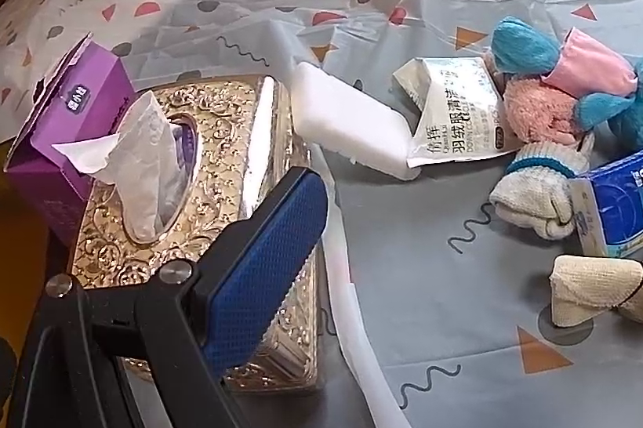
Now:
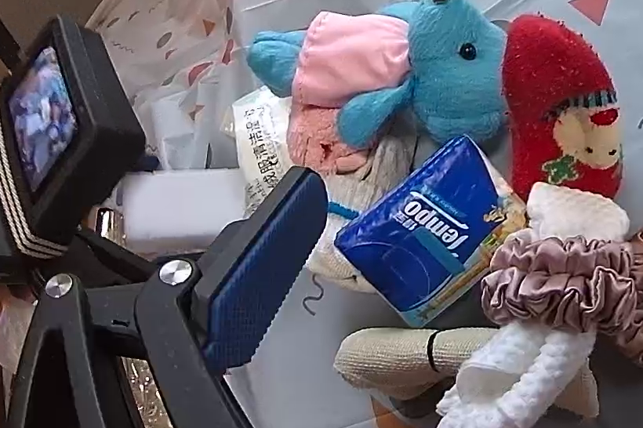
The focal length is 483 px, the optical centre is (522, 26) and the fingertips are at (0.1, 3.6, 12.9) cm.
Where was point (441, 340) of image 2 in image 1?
out of view
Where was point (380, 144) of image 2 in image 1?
[590, 133]
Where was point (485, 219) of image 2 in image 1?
out of view
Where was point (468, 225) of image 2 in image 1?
out of view
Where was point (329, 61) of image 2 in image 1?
[587, 61]
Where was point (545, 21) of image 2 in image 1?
out of view
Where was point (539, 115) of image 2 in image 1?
out of view
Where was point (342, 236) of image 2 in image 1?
[595, 176]
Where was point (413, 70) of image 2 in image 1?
[640, 92]
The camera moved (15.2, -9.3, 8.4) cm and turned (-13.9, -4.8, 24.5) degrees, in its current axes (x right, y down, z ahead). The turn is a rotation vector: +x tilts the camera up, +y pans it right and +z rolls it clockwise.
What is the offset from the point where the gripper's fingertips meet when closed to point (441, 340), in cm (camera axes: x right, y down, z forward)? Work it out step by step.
Match in image 1: out of view, so can't triangulate
Estimated depth ≈ 15.4 cm
Right of the camera ≈ -3.1 cm
Down from the camera ≈ 11.9 cm
Offset = (right, down, depth) − fingertips = (-3.1, 11.9, 15.4) − (0.1, 3.6, 12.9) = (-3.2, 8.3, 2.5) cm
Between the fingers? no
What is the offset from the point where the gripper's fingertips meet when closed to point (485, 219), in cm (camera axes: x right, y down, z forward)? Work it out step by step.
Match in image 1: out of view, so can't triangulate
Estimated depth ≈ 18.9 cm
Right of the camera ≈ -1.5 cm
Down from the camera ≈ 8.0 cm
Offset = (right, down, depth) − fingertips = (-1.5, 8.0, 18.9) − (0.1, 3.6, 12.9) = (-1.6, 4.4, 6.0) cm
Between the fingers? no
